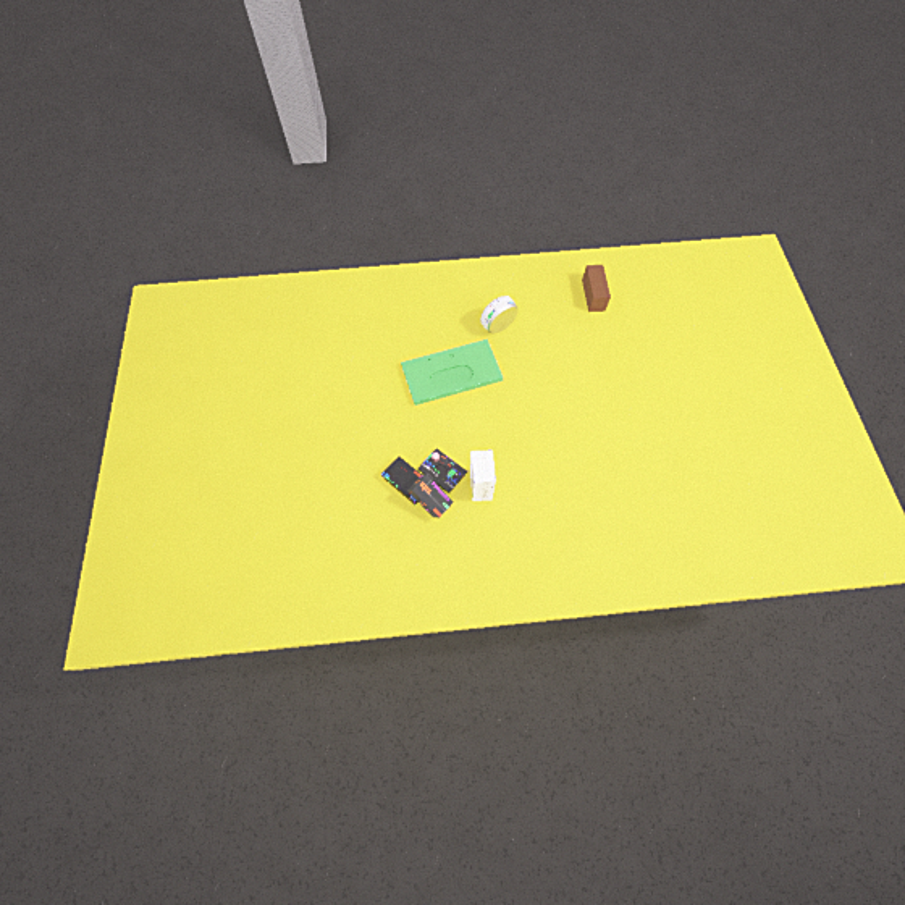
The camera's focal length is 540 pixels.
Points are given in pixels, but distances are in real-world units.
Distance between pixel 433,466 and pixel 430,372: 0.222 m
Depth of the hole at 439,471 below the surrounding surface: 0.005 m
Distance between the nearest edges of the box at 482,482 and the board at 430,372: 0.186 m
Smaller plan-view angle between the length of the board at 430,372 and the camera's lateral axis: 18°
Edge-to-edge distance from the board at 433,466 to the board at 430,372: 0.114 m
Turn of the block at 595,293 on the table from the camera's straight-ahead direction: 3°
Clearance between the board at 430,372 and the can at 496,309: 0.015 m
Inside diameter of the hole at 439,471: 0.030 m
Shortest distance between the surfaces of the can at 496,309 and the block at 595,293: 0.175 m
